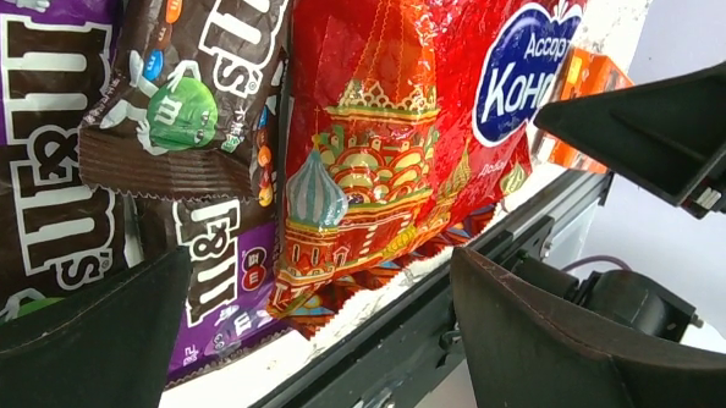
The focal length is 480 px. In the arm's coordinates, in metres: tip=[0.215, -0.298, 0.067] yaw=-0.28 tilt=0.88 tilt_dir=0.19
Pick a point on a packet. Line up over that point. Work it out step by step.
Packet: pixel (168, 134)
Spot straight below the gripper: (241, 215)
Offset right in the picture ≈ -0.026 m
Offset up in the picture ≈ 0.041 m
Picture right, in the arm's axes = (cos(yaw), sin(yaw)) = (cos(-0.28), sin(-0.28)) = (0.961, -0.276)
Picture up, in the arm's axes = (-sin(yaw), cos(yaw)) = (0.276, 0.961)
Move = offset right × picture right + offset up × picture up = -0.026 × (0.961, -0.276) + 0.041 × (0.276, 0.961) = (-0.014, 0.047) m
New position = tip + move = (0.215, -0.298) + (-0.014, 0.047) = (0.201, -0.251) m
Distance to move = √((-0.014)² + 0.047²) = 0.049 m
Lined up already (within 0.02 m)? 0.049 ≥ 0.02, so no
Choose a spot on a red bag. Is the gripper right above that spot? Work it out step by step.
Red bag: pixel (439, 9)
Spot straight below the gripper: (241, 215)
Offset right in the picture ≈ 0.060 m
Offset up in the picture ≈ 0.067 m
Picture right, in the arm's axes = (cos(yaw), sin(yaw)) = (cos(-0.28), sin(-0.28)) = (0.961, -0.276)
Picture up, in the arm's axes = (-sin(yaw), cos(yaw)) = (0.276, 0.961)
Move = offset right × picture right + offset up × picture up = 0.060 × (0.961, -0.276) + 0.067 × (0.276, 0.961) = (0.076, 0.048) m
New position = tip + move = (0.215, -0.298) + (0.076, 0.048) = (0.291, -0.250) m
Distance to move = √(0.076² + 0.048²) = 0.090 m
Lined up (within 0.02 m)? 0.090 ≥ 0.02, so no
